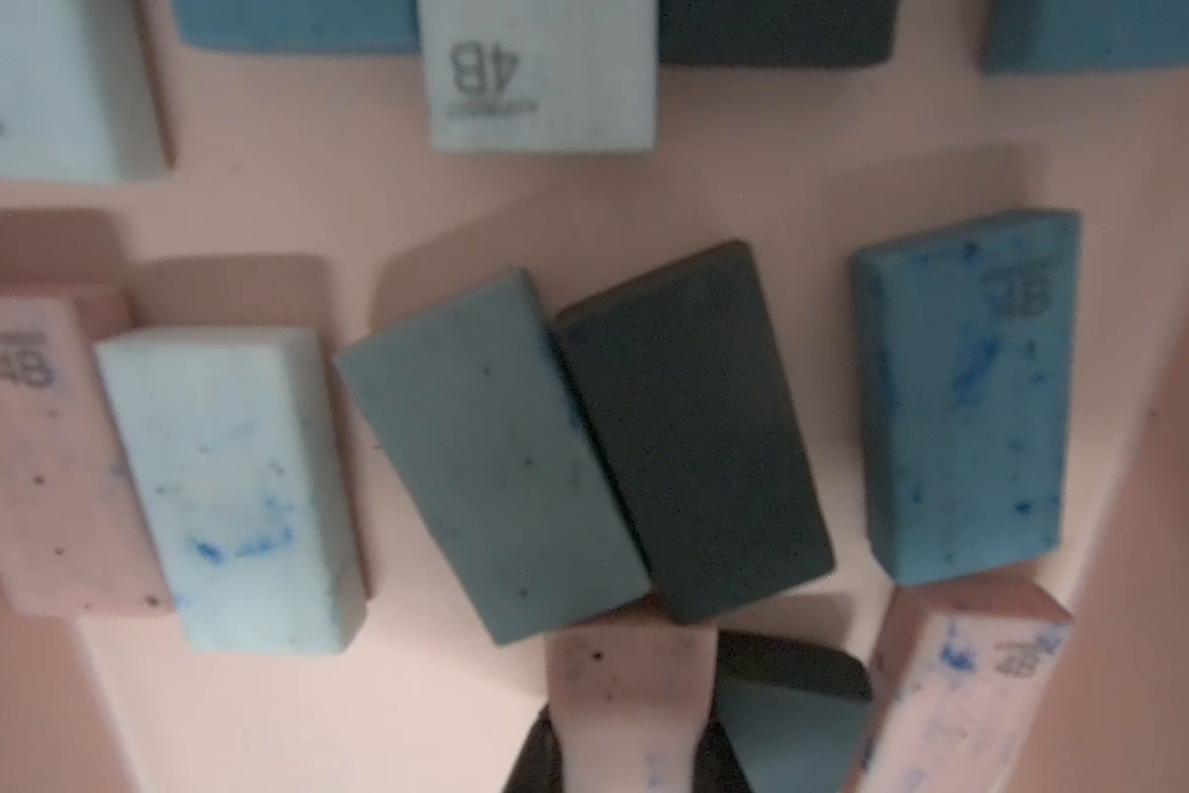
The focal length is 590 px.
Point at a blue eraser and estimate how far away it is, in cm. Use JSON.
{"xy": [964, 295], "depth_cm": 7.2}
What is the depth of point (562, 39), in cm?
6.1
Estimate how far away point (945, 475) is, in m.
0.083
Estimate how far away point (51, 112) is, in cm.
6.4
